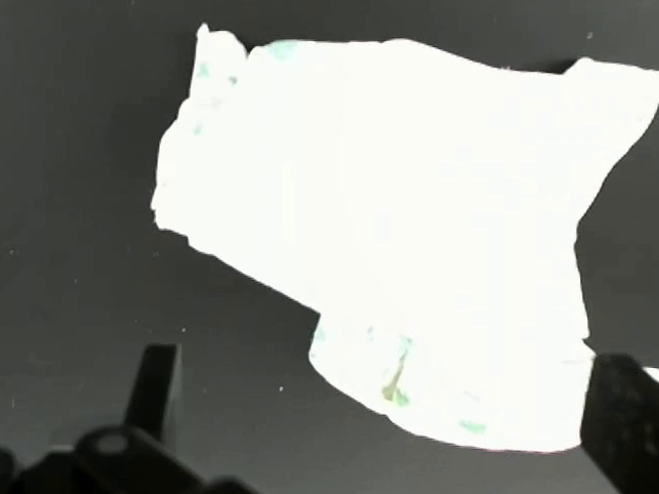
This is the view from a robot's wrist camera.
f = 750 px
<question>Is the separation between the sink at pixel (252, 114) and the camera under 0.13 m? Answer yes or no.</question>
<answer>Not in view</answer>
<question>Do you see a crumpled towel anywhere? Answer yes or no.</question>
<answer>Yes</answer>
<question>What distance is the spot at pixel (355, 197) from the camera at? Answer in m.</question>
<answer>Approximately 0.303 m</answer>
